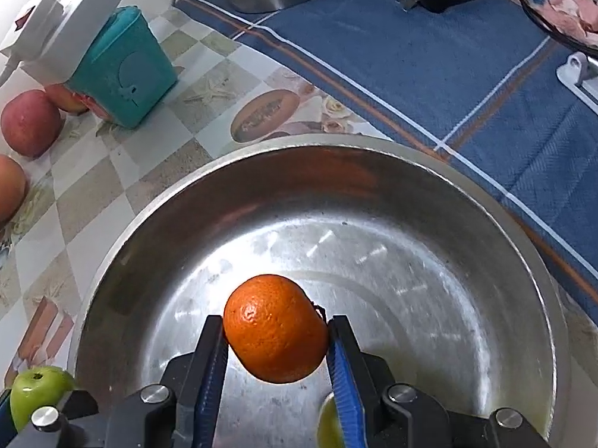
- the orange seen at (x=276, y=332) real width: 3 cm
- the steel bowl compared to the teal box, nearer: the steel bowl
- distance camera to the green fruit seen at (x=41, y=385): 11 cm
